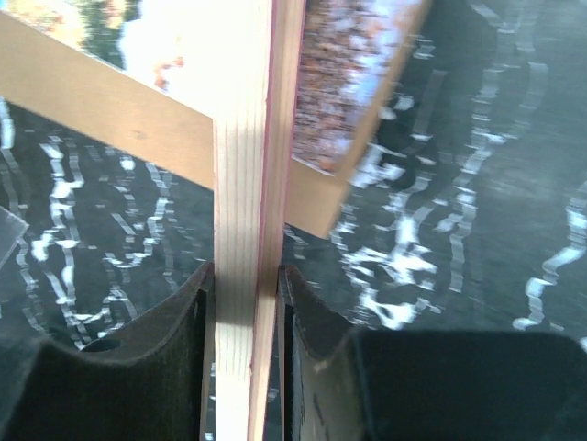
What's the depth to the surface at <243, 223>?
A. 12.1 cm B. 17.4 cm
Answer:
A. 12.1 cm
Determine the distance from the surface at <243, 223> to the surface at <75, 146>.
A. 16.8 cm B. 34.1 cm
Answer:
A. 16.8 cm
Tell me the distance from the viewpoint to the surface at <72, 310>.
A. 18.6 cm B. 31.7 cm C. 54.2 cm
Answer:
B. 31.7 cm
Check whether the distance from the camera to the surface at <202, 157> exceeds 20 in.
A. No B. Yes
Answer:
A. No
